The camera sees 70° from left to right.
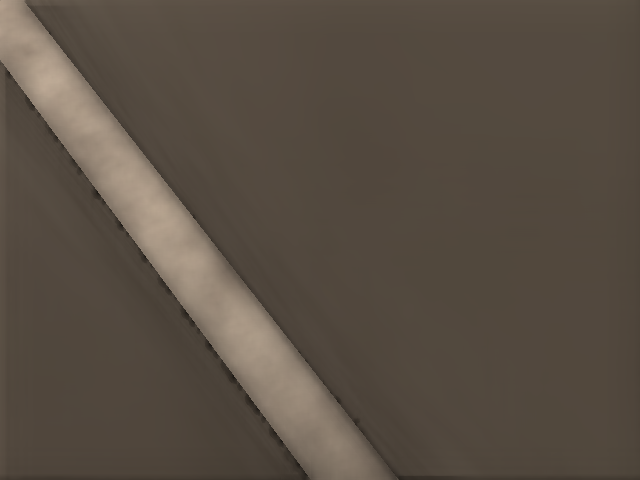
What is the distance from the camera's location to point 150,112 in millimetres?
336

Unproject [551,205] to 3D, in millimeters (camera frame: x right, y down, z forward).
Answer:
(37, -6, 74)

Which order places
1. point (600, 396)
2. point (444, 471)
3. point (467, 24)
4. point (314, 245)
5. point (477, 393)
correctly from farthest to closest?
1. point (444, 471)
2. point (314, 245)
3. point (477, 393)
4. point (600, 396)
5. point (467, 24)

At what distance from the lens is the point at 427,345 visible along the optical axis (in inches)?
6.32

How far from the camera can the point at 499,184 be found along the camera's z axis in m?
0.081

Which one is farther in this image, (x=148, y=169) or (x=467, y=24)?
(x=148, y=169)

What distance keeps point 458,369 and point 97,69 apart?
1.417ft

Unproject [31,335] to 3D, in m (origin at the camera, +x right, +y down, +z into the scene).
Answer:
(-0.034, 0.011, 0.053)

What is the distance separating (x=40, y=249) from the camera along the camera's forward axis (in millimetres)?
86

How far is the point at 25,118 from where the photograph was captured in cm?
28.4

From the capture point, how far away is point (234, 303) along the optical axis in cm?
51.8

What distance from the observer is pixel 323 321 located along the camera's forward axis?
0.287 meters

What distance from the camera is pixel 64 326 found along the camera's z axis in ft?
0.220

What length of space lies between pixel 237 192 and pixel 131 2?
104mm

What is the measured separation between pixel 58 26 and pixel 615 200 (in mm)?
562

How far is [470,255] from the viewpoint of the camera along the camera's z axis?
103 mm

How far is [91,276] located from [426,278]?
0.291 ft

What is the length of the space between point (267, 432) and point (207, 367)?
0.122 meters

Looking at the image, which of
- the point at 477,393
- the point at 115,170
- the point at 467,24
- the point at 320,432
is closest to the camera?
the point at 467,24

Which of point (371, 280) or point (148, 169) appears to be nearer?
point (371, 280)

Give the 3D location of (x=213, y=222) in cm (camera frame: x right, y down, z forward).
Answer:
(-9.9, -1.6, 42.6)

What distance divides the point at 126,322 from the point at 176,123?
0.638ft

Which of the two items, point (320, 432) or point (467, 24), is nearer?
point (467, 24)
